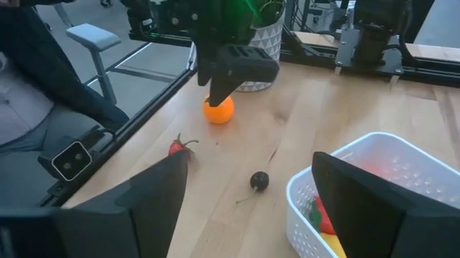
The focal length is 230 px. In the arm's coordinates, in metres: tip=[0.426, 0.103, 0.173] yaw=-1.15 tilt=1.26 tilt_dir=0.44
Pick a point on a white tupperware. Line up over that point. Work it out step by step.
White tupperware: pixel (410, 170)
Spot straight below the gripper: below the picture
Error right in the picture ≈ 0.175 m
Error up in the picture ≈ 0.088 m
Picture right, in the arm's axes = (cos(yaw), sin(yaw)) = (cos(-1.15), sin(-1.15)) = (0.408, -0.913)
Picture up, in the arm's axes = (-sin(yaw), cos(yaw)) = (0.913, 0.408)
Move = error right × picture right + error up × picture up = 0.175 × (0.408, -0.913) + 0.088 × (0.913, 0.408) = (0.152, -0.124) m
Goal = tip + move = (0.426, 0.103) + (0.152, -0.124) = (0.578, -0.021) m
Distance to move = √(0.152² + (-0.124)²) = 0.196 m
Already lined up (within 0.02 m)? 0.196 ≥ 0.02, so no
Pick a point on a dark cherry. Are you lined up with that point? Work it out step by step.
Dark cherry: pixel (259, 181)
Spot straight below the gripper: below the picture
Error right in the picture ≈ 0.021 m
Error up in the picture ≈ 0.113 m
Picture right, in the arm's axes = (cos(yaw), sin(yaw)) = (cos(-1.15), sin(-1.15)) = (0.408, -0.913)
Picture up, in the arm's axes = (-sin(yaw), cos(yaw)) = (0.913, 0.408)
Move = error right × picture right + error up × picture up = 0.021 × (0.408, -0.913) + 0.113 × (0.913, 0.408) = (0.112, 0.027) m
Goal = tip + move = (0.426, 0.103) + (0.112, 0.027) = (0.538, 0.130) m
Distance to move = √(0.112² + 0.027²) = 0.115 m
Lined up (within 0.02 m)? 0.115 ≥ 0.02, so no
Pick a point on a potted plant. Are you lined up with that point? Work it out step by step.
Potted plant: pixel (262, 29)
Spot straight below the gripper: below the picture
Error right in the picture ≈ 0.043 m
Error up in the picture ≈ 0.333 m
Picture right, in the arm's axes = (cos(yaw), sin(yaw)) = (cos(-1.15), sin(-1.15)) = (0.408, -0.913)
Picture up, in the arm's axes = (-sin(yaw), cos(yaw)) = (0.913, 0.408)
Move = error right × picture right + error up × picture up = 0.043 × (0.408, -0.913) + 0.333 × (0.913, 0.408) = (0.322, 0.097) m
Goal = tip + move = (0.426, 0.103) + (0.322, 0.097) = (0.748, 0.200) m
Distance to move = √(0.322² + 0.097²) = 0.336 m
Lined up (within 0.02 m)? 0.336 ≥ 0.02, so no
